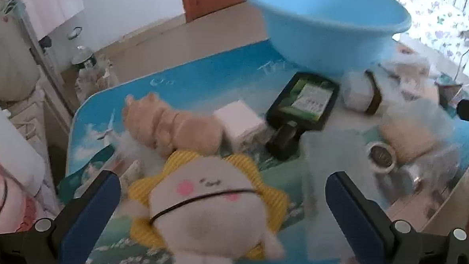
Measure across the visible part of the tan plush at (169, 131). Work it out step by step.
Physical span ≈ 4.8 cm
Opposite edges: (161, 156), (178, 109)
Span in the image = √((178 - 161)² + (156 - 109)²) = 50 px
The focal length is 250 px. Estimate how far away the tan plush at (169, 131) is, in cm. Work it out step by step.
Depth = focal length · physical span / span in the image = 250 · 4.8 / 50 = 24.0 cm
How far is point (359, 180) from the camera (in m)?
0.17
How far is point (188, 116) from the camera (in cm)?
22.6
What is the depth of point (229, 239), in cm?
13.0
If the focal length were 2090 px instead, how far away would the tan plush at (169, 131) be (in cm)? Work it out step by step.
Depth = focal length · physical span / span in the image = 2090 · 4.8 / 50 = 200.6 cm
